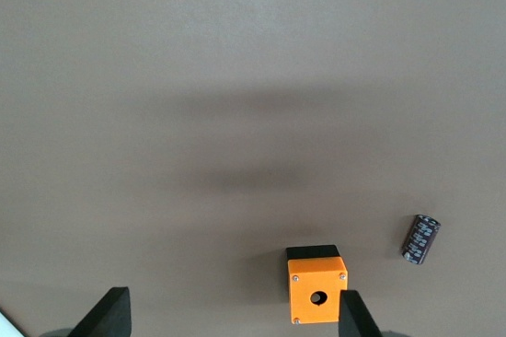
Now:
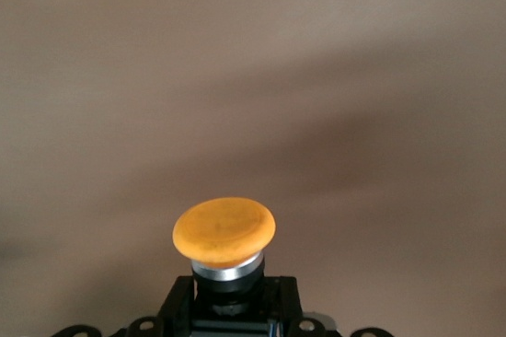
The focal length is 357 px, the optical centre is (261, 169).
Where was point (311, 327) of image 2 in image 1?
on the gripper
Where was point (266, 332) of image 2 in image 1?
moved
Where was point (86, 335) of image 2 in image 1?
on the gripper
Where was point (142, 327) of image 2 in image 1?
on the gripper
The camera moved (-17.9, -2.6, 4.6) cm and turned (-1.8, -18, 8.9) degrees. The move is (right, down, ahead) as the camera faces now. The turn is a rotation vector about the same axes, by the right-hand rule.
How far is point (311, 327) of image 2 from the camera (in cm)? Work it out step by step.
In image 1: it moves with the camera, so can't triangulate
Depth by eye ≈ 11.5 cm
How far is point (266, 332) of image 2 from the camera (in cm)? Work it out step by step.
In image 1: it moved, so can't triangulate
Depth by eye ≈ 15.3 cm
